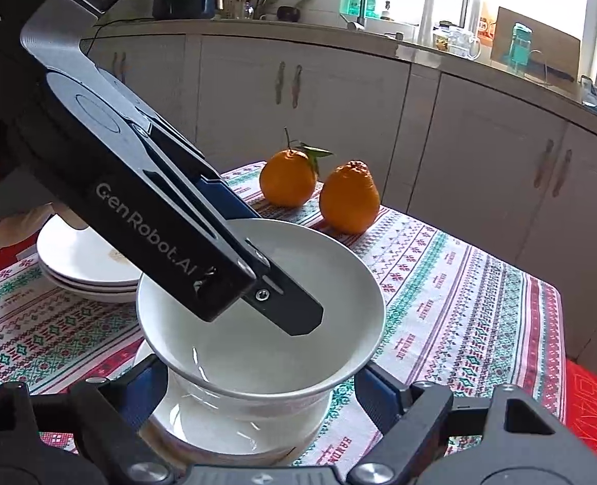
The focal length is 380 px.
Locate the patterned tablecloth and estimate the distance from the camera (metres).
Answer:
(454,291), 0.436 metres

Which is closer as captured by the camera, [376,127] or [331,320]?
[331,320]

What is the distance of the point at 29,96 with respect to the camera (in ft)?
0.256

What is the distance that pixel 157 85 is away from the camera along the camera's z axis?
1403 millimetres

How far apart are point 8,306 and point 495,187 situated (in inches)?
44.29

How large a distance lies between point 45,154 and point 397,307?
36.7 cm

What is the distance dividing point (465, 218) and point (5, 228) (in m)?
1.140

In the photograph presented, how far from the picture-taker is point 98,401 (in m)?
0.075

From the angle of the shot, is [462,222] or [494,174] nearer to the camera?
[494,174]

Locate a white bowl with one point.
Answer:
[275,332]

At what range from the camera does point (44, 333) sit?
0.895 feet

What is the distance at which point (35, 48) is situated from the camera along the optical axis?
84 millimetres

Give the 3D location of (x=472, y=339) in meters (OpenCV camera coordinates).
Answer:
(0.186, 0.098, 0.366)

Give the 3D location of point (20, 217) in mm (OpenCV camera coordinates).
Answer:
(-111, -12, 125)

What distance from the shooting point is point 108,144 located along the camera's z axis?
0.267ft

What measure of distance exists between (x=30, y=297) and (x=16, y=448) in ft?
1.084

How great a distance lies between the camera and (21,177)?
0.108 m

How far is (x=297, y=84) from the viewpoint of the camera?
1.155m

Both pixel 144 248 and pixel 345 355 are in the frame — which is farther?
pixel 345 355
